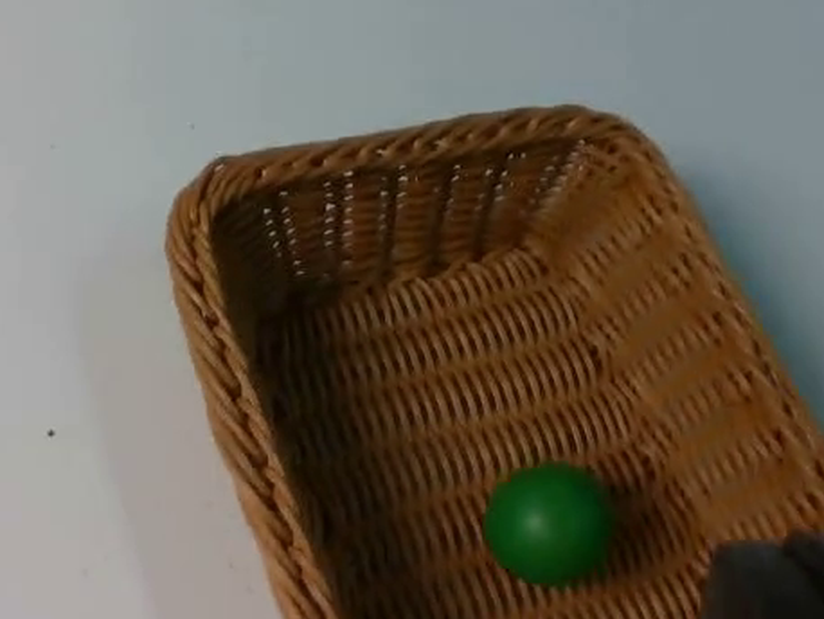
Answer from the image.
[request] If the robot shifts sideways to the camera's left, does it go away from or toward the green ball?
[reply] away from
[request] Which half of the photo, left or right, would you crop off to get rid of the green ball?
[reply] right
